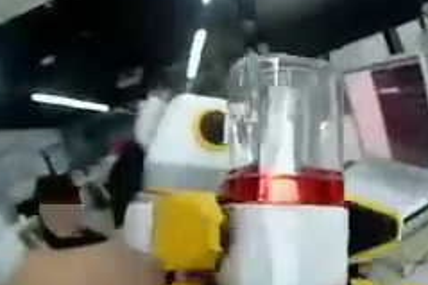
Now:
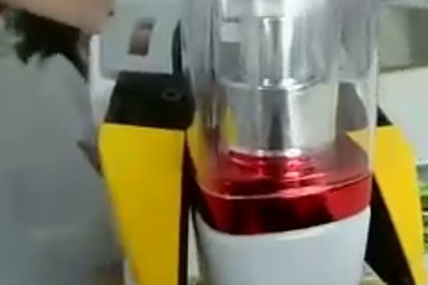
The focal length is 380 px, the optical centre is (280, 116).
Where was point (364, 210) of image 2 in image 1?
moved
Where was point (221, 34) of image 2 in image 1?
moved
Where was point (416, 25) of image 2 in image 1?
out of view
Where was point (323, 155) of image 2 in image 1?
moved
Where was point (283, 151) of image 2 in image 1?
moved
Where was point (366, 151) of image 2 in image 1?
moved
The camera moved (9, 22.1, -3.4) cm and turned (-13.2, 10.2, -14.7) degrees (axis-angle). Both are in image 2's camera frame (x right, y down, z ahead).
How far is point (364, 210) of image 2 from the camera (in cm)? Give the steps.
Match in image 1: it moved, so can't triangulate
Depth ≈ 7.8 cm
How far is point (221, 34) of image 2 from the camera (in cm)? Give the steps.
Match in image 1: it moved, so can't triangulate
Depth ≈ 6.5 cm
